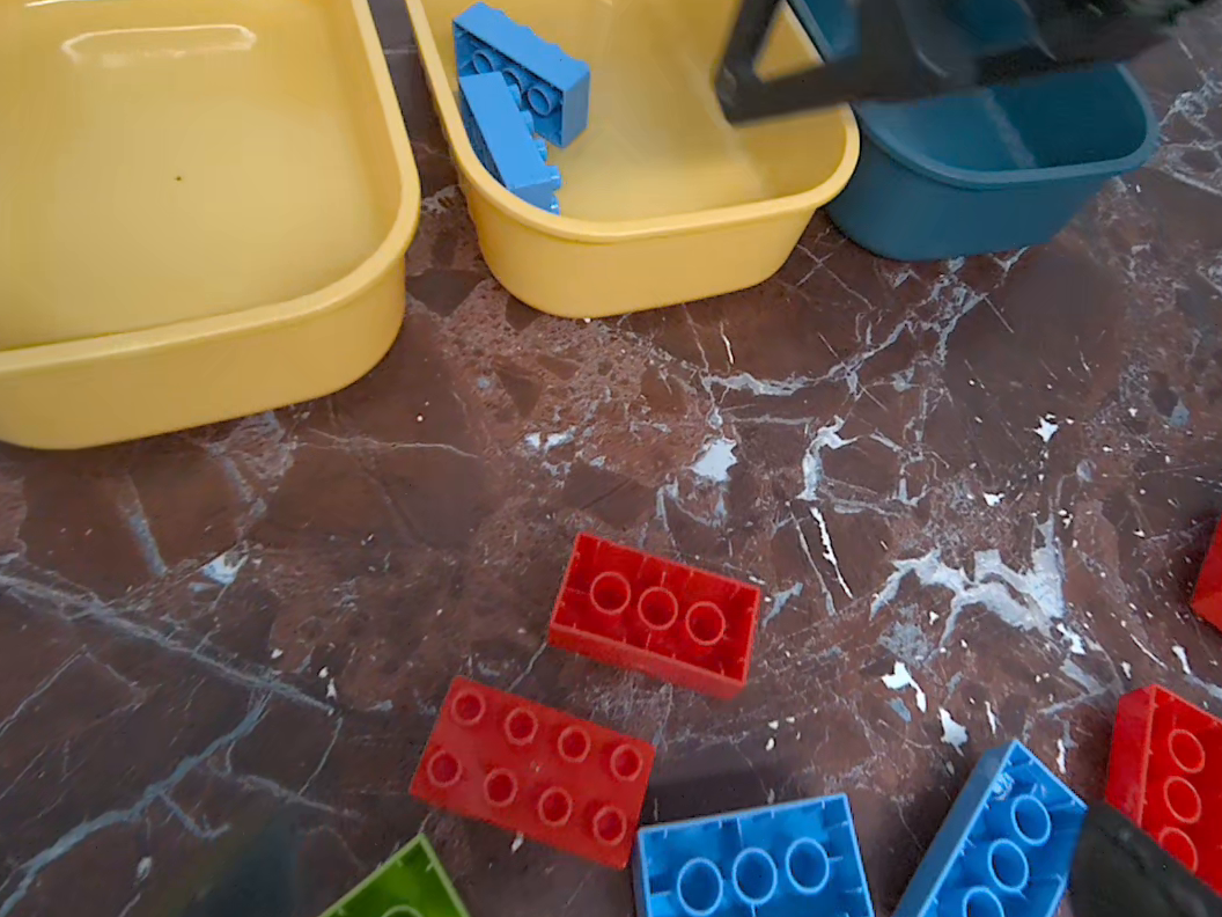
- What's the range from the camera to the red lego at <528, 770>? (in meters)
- ~0.225 meters.
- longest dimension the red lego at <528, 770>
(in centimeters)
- ~6.4 centimeters.
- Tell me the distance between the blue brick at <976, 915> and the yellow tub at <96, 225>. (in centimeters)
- ~37.9 centimeters.
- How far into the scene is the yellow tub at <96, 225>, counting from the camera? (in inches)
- ~11.7 inches.
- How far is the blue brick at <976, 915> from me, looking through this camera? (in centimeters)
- ~23.5 centimeters.
